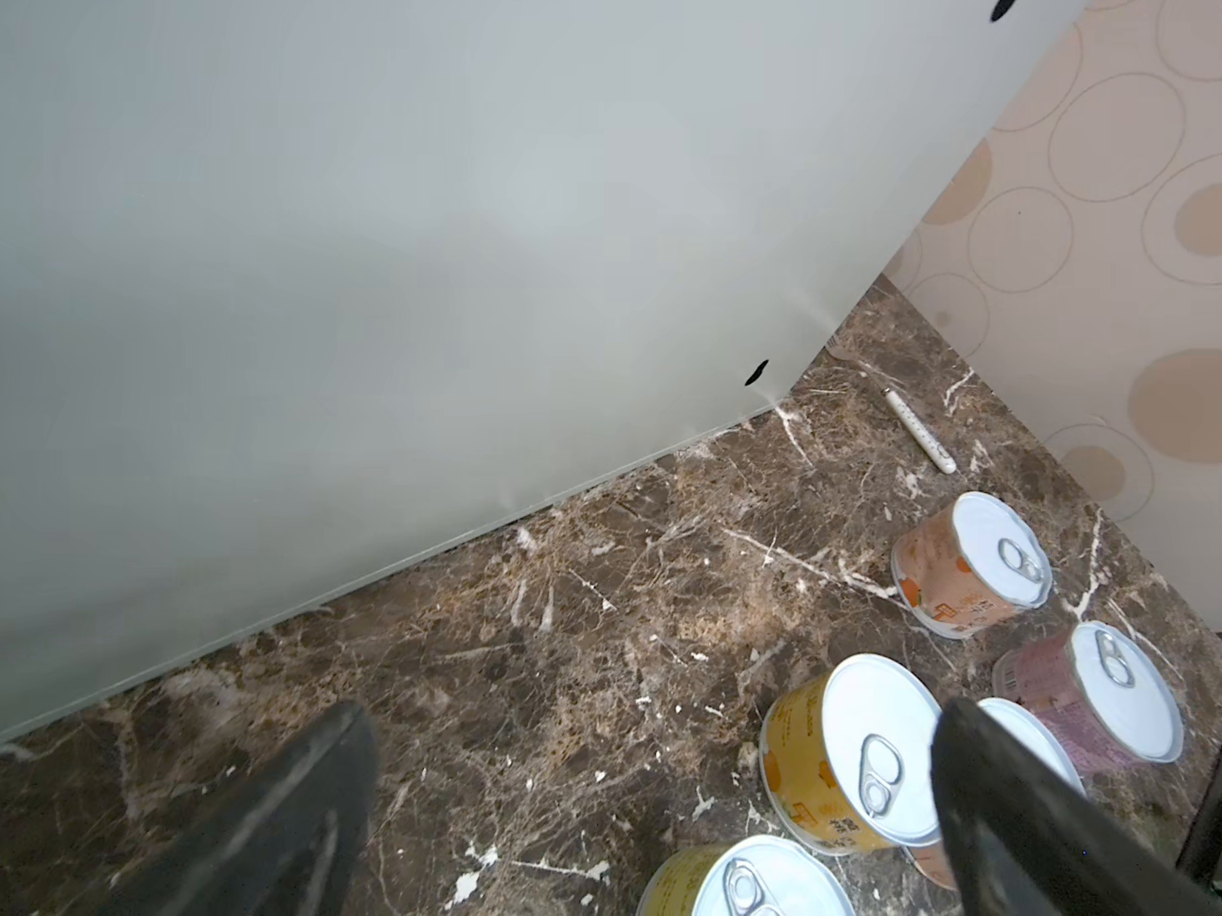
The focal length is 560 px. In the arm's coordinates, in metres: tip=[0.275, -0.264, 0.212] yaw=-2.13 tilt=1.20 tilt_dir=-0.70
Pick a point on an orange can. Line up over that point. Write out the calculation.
Orange can: at (971, 570)
Where the gripper would land: (487, 859)
Gap right in the image ≈ 0.264 m
Gap up in the image ≈ 0.133 m
Image right, in the arm's axes = (cos(yaw), sin(yaw)) = (cos(-2.13), sin(-2.13)) = (-0.531, -0.848)
Image up, in the arm's axes = (-sin(yaw), cos(yaw)) = (0.848, -0.531)
Move = gap right · image right + gap up · image up = 0.264 · (-0.531, -0.848) + 0.133 · (0.848, -0.531) = (-0.027, -0.294) m
Target = tip + move = (0.275, -0.264) + (-0.027, -0.294) = (0.248, -0.558) m
Length of the move = √((-0.027)² + (-0.294)²) = 0.295 m
Already lined up (within 0.02 m)? 0.295 ≥ 0.02, so no
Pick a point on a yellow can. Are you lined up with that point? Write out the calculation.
Yellow can: at (843, 743)
Where the gripper would land: (487, 859)
Gap right in the image ≈ 0.146 m
Gap up in the image ≈ 0.037 m
Image right, in the arm's axes = (cos(yaw), sin(yaw)) = (cos(-2.13), sin(-2.13)) = (-0.531, -0.848)
Image up, in the arm's axes = (-sin(yaw), cos(yaw)) = (0.848, -0.531)
Move = gap right · image right + gap up · image up = 0.146 · (-0.531, -0.848) + 0.037 · (0.848, -0.531) = (-0.046, -0.143) m
Target = tip + move = (0.275, -0.264) + (-0.046, -0.143) = (0.229, -0.407) m
Length of the move = √((-0.046)² + (-0.143)²) = 0.150 m
Lined up (within 0.02 m)? 0.150 ≥ 0.02, so no
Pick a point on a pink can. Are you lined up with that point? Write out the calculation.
Pink can: at (1083, 677)
Where the gripper would land: (487, 859)
Gap right in the image ≈ 0.321 m
Gap up in the image ≈ 0.079 m
Image right, in the arm's axes = (cos(yaw), sin(yaw)) = (cos(-2.13), sin(-2.13)) = (-0.531, -0.848)
Image up, in the arm's axes = (-sin(yaw), cos(yaw)) = (0.848, -0.531)
Move = gap right · image right + gap up · image up = 0.321 · (-0.531, -0.848) + 0.079 · (0.848, -0.531) = (-0.103, -0.314) m
Target = tip + move = (0.275, -0.264) + (-0.103, -0.314) = (0.172, -0.578) m
Length of the move = √((-0.103)² + (-0.314)²) = 0.330 m
Lined up (within 0.02 m)? 0.330 ≥ 0.02, so no
